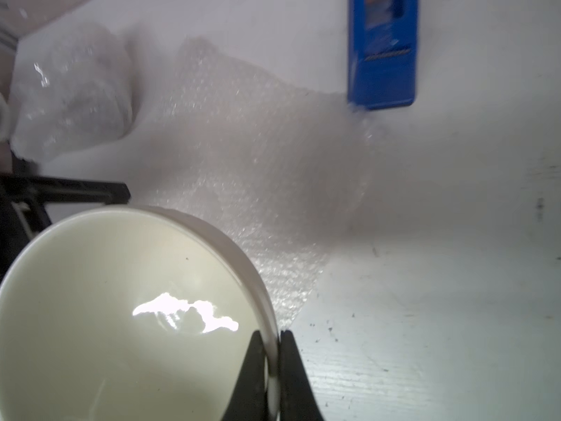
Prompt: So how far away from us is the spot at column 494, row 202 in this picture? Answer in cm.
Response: That's 20.3 centimeters.

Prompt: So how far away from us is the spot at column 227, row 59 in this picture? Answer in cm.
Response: That's 31.4 centimeters.

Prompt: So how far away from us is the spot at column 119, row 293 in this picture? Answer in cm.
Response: That's 11.4 centimeters.

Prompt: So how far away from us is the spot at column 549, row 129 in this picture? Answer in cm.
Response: That's 19.9 centimeters.

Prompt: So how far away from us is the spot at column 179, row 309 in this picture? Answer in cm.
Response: That's 11.9 centimeters.

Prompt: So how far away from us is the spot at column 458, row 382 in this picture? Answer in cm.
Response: That's 19.4 centimeters.

